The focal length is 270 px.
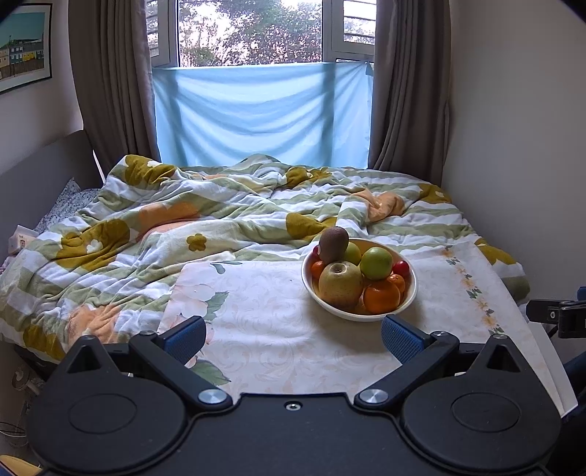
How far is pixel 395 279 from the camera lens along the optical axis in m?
0.416

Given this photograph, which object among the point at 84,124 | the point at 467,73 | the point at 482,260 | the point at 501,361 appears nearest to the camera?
the point at 501,361

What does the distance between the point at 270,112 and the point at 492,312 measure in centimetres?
144.4

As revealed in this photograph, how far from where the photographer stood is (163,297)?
65.6cm

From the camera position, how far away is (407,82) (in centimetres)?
111.0

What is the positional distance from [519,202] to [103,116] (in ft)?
6.722

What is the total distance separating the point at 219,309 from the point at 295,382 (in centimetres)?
16.9

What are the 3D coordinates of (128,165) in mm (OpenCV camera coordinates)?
(-717, -392, 980)

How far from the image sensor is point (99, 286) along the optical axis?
68.7 cm

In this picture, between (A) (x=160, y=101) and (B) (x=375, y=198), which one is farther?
(A) (x=160, y=101)

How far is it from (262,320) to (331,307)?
0.105 metres

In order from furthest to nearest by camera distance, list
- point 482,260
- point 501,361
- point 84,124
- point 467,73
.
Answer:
point 84,124
point 467,73
point 482,260
point 501,361

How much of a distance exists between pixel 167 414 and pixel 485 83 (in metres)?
1.408

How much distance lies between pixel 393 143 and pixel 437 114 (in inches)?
12.26

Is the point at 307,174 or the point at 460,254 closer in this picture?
the point at 460,254

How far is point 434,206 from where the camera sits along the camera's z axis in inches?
40.78

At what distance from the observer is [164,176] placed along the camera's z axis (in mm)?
983

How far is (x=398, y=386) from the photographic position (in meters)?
0.065

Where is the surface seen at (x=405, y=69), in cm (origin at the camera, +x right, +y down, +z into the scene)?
(56.6, -94.5, 106.3)

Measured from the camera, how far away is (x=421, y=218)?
38.30 inches

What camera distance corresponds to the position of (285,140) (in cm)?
149.6

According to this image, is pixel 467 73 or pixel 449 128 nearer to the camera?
pixel 467 73

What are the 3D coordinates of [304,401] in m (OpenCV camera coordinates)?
(0.003, 0.036, 0.061)
